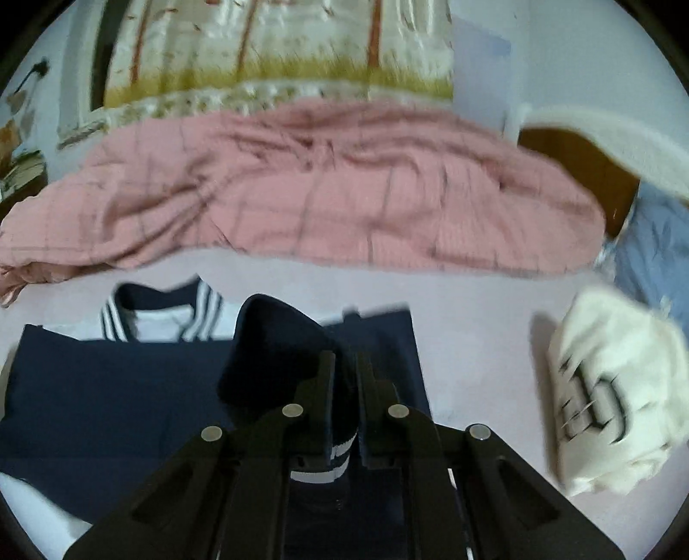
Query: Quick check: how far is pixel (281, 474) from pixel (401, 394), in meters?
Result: 0.160 m
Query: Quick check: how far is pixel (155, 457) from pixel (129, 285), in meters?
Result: 0.227 m
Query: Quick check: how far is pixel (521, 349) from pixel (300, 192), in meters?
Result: 0.391 m
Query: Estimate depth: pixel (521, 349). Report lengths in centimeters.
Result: 28.3 cm
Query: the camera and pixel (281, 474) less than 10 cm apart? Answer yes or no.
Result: yes
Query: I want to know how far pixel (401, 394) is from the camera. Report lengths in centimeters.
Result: 19.4 cm
